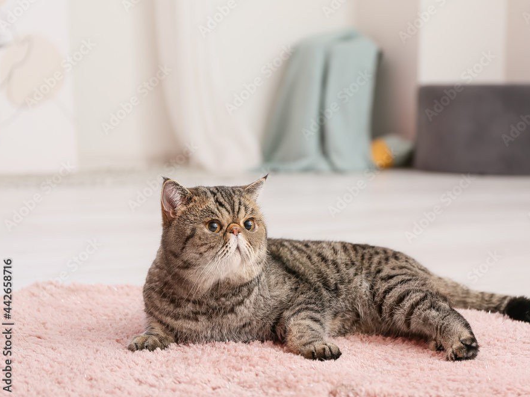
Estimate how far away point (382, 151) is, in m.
4.801
